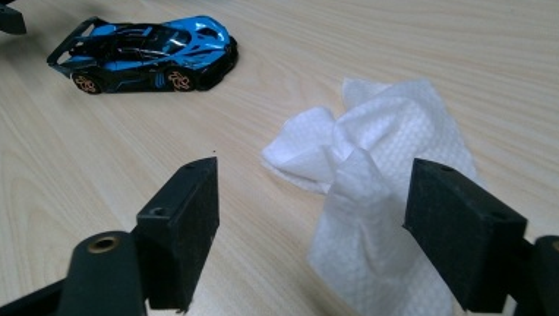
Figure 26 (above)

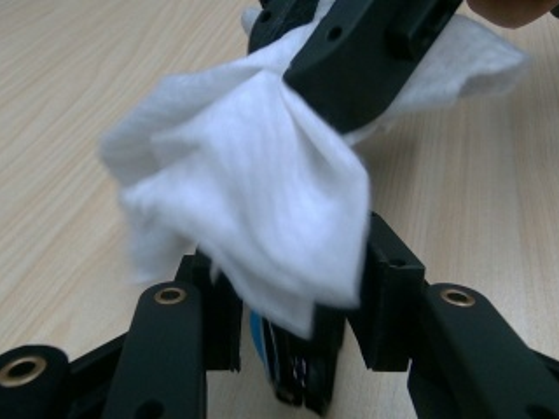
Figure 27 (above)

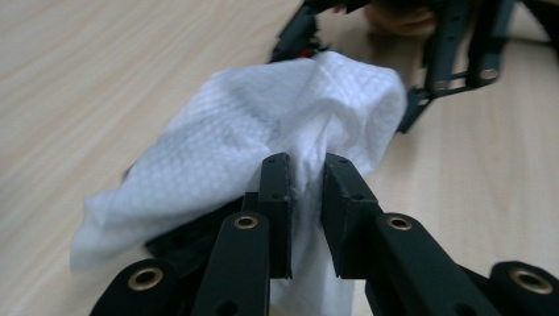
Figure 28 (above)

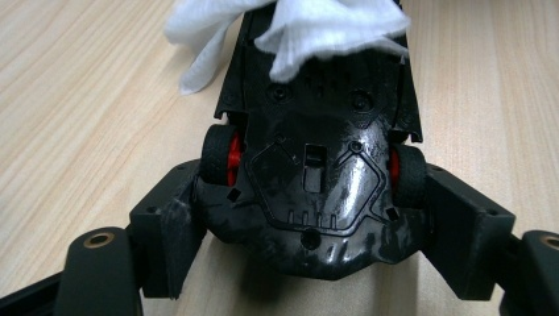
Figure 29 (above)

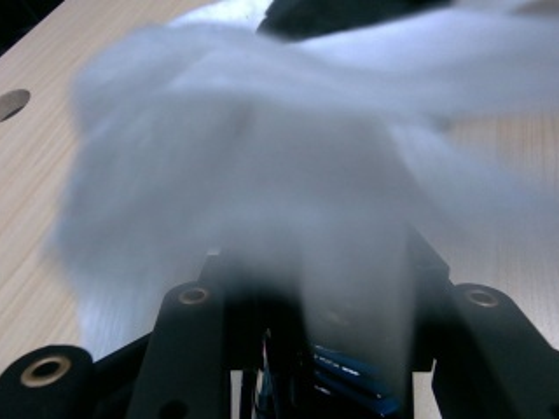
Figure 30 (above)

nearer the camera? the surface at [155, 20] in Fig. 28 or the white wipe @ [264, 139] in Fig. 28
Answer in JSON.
{"value": "white wipe @ [264, 139] in Fig. 28"}
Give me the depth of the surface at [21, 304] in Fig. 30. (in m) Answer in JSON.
{"value_m": 0.216}
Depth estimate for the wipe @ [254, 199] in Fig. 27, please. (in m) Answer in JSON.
{"value_m": 0.064}
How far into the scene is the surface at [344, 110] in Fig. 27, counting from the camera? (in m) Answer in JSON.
{"value_m": 0.076}
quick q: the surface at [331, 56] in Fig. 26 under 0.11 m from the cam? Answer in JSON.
{"value": false}
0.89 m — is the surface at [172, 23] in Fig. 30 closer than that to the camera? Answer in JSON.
{"value": true}
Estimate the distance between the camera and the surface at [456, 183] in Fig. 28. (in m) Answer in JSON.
{"value_m": 0.166}
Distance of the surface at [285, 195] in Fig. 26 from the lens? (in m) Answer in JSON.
{"value_m": 0.168}
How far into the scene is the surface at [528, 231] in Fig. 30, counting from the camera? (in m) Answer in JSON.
{"value_m": 0.178}
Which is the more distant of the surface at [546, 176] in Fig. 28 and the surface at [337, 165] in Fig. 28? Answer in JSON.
{"value": "surface at [546, 176] in Fig. 28"}
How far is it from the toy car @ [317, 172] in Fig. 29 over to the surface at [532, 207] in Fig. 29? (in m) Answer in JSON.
{"value_m": 0.091}
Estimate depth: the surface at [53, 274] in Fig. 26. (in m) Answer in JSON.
{"value_m": 0.169}
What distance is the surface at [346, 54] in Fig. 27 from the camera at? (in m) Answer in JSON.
{"value_m": 0.069}
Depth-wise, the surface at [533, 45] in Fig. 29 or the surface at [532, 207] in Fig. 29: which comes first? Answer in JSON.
{"value": "surface at [532, 207] in Fig. 29"}
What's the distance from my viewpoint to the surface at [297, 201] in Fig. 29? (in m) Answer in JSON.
{"value_m": 0.073}
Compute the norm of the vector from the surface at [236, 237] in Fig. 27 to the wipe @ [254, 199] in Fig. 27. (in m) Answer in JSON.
{"value_m": 0.007}
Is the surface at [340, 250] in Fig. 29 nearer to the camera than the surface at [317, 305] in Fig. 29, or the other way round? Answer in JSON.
{"value": "surface at [340, 250] in Fig. 29"}
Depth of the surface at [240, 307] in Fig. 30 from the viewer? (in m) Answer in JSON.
{"value_m": 0.073}
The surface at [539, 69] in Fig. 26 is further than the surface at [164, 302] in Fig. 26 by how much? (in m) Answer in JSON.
{"value_m": 0.112}
